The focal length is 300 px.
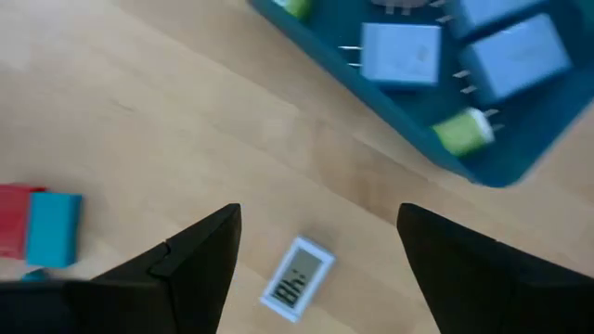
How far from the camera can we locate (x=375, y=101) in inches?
8.31

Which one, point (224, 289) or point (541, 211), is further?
point (541, 211)

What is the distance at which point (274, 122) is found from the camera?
25.6cm

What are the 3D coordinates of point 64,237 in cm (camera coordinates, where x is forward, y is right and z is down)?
(25.4, -19.7, 6.3)

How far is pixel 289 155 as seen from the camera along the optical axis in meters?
0.255

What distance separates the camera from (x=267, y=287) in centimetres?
25.6

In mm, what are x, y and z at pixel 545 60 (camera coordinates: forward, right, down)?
(214, 179, -74)

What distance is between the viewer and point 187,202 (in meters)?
0.262

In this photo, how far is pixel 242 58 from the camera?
0.846 feet

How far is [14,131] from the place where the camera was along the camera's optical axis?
273mm

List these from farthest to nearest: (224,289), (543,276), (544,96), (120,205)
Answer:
(120,205)
(544,96)
(224,289)
(543,276)

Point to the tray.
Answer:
(436, 139)

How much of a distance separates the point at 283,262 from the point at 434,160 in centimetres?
14.6

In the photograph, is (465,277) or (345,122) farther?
(345,122)

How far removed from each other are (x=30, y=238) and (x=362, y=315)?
0.951 feet

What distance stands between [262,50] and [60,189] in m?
0.220

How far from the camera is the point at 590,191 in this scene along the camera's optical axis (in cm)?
23.8

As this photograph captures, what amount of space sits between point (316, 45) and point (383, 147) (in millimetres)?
100
